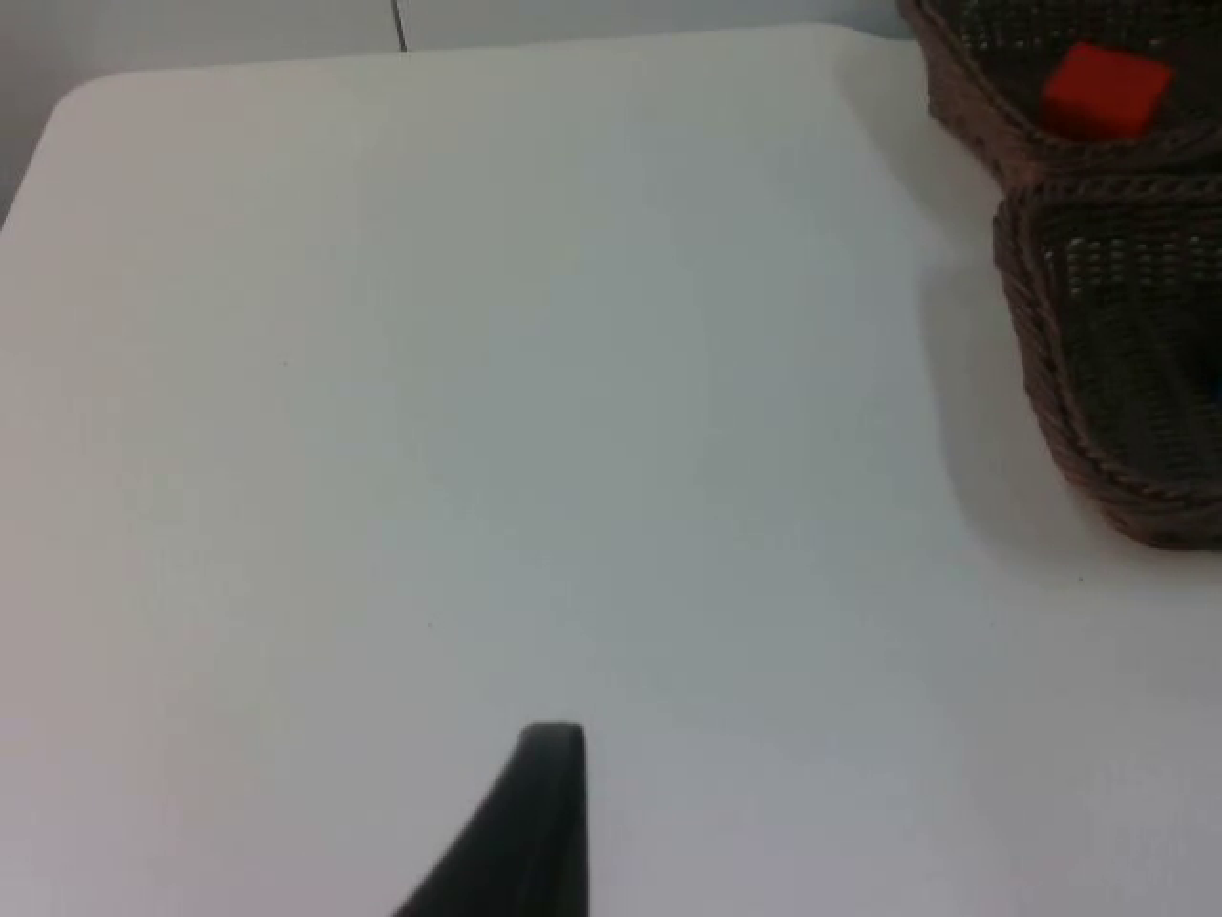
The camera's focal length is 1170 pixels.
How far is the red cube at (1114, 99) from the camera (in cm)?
53.3
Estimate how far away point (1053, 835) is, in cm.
40.6
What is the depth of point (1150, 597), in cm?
46.6
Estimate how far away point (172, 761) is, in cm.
43.7
